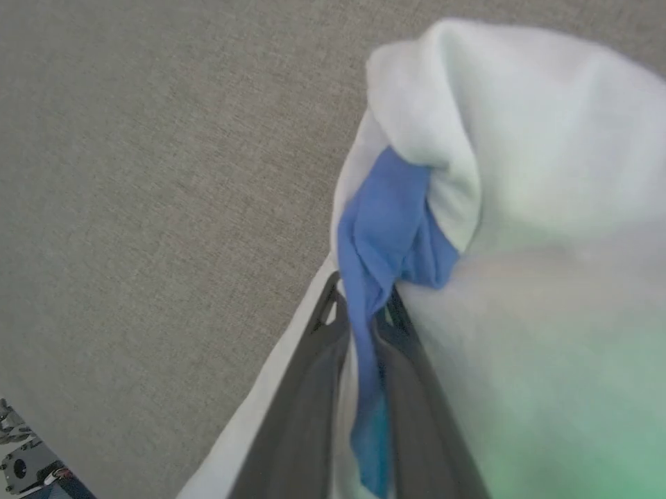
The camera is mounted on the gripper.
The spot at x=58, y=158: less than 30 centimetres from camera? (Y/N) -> Y
